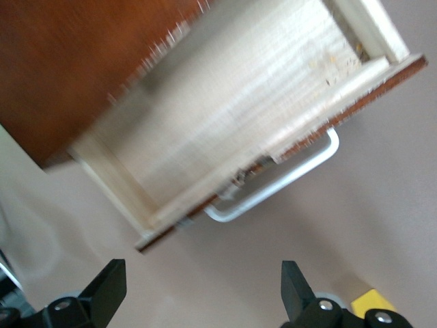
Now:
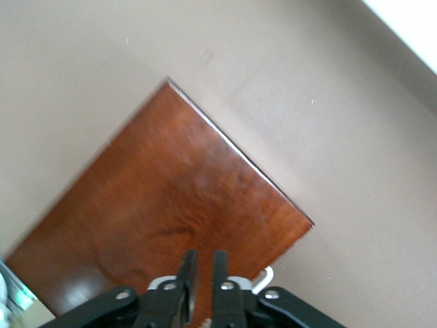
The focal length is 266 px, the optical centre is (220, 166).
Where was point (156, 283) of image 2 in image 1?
on the gripper
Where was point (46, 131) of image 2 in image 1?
out of view
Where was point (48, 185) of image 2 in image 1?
out of view
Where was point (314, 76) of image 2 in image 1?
out of view
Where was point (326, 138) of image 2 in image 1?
out of view
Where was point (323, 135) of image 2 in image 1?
out of view
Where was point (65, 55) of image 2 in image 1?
out of view
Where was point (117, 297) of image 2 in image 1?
on the gripper
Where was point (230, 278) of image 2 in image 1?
on the gripper
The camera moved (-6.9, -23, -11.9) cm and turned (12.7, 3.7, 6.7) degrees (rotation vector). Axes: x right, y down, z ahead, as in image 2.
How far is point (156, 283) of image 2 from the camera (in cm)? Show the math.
In image 1: it moves with the camera, so can't triangulate
Depth by eye: about 12.5 cm
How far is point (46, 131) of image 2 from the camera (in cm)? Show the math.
In image 1: out of view, so can't triangulate
Depth by eye: about 57.2 cm
